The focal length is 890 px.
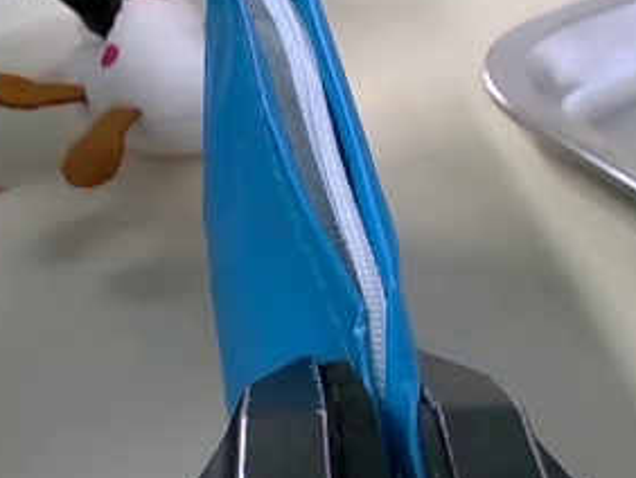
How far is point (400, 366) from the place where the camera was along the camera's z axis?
0.264 feet

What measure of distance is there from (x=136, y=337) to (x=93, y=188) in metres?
0.072

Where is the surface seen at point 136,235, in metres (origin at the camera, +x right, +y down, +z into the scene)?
(-0.052, -0.001, 0.255)

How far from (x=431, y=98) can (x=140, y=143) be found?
0.099 m

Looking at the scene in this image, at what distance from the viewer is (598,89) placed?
11.48 inches

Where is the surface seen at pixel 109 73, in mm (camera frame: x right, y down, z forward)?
(-60, -47, 258)

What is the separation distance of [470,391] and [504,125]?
0.221 m

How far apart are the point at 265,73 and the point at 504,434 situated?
7.6 cm

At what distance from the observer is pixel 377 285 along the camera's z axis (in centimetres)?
9.2

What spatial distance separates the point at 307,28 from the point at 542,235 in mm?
118

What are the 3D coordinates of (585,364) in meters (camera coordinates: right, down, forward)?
(0.060, 0.028, 0.200)

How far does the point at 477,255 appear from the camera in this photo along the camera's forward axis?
0.769 feet

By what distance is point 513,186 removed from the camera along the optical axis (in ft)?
0.854

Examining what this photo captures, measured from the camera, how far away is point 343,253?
98 millimetres

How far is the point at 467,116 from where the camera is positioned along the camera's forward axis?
29.5 cm

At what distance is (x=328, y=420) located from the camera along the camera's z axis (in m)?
0.074

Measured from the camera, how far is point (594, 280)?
0.732 feet

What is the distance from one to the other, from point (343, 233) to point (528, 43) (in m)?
0.201
